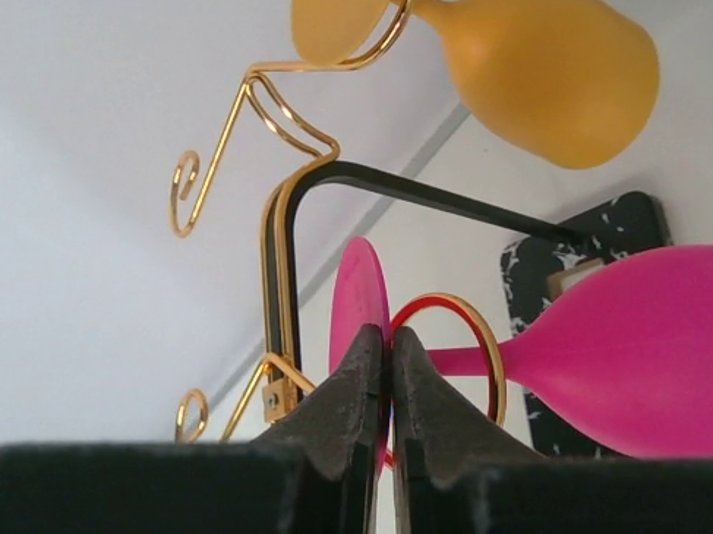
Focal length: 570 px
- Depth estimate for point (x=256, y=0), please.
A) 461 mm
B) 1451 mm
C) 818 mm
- A
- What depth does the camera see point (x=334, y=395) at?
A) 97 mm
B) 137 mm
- A
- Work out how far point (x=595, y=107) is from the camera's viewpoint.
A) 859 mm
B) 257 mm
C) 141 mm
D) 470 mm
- B
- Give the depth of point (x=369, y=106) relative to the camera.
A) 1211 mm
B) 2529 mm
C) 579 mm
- C
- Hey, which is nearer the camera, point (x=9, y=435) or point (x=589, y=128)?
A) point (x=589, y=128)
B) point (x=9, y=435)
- A
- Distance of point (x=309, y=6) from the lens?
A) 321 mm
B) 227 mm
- B
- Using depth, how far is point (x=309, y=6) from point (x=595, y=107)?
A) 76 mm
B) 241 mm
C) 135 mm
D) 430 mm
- C
